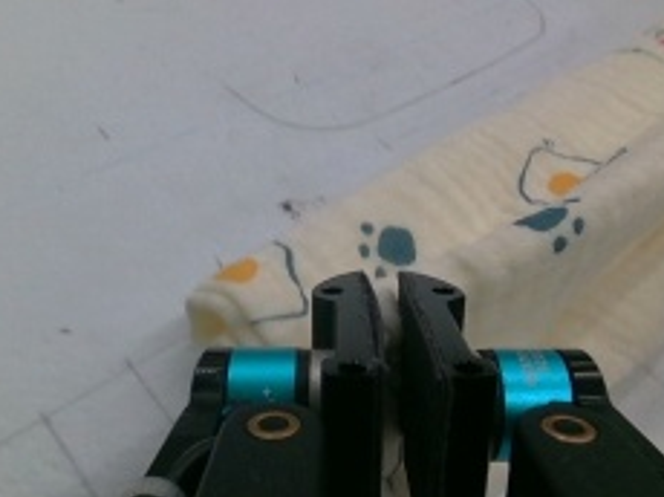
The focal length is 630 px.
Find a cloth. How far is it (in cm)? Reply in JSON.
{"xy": [601, 197], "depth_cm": 14.9}
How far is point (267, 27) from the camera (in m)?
0.222
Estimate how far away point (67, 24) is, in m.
0.206
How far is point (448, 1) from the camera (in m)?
0.252
